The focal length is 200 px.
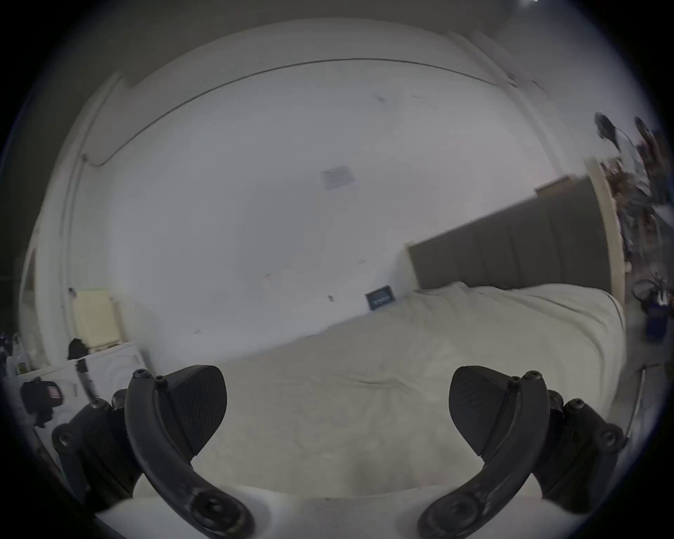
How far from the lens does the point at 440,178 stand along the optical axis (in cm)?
149.2

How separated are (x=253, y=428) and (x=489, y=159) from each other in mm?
2922

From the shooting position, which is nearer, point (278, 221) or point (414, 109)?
point (278, 221)

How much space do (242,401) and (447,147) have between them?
8.034 ft

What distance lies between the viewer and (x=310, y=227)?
1305 millimetres

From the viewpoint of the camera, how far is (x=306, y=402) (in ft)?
1.522

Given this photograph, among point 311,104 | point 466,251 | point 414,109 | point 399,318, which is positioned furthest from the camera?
point 414,109

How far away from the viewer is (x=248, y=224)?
1248mm

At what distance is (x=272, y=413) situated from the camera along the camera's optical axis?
1.479ft

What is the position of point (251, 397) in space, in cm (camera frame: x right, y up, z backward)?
(-31.3, -46.9, -59.1)

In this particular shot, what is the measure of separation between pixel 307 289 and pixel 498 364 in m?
1.110

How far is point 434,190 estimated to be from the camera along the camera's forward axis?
1.469 meters

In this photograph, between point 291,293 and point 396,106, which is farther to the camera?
point 396,106

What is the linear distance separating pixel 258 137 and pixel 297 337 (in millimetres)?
1573

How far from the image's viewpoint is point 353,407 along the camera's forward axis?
1.231 ft

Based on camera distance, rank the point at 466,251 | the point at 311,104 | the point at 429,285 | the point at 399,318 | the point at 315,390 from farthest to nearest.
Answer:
the point at 311,104
the point at 429,285
the point at 399,318
the point at 466,251
the point at 315,390

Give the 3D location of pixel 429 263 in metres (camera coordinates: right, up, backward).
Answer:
(0.486, 0.034, -0.977)

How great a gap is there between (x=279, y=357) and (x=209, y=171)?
1442mm

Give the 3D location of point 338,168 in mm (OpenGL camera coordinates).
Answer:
(12, 763, -1376)

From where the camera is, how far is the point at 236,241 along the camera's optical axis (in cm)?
122.6

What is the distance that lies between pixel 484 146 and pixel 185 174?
3.120m

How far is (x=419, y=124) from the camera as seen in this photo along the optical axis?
1537 mm
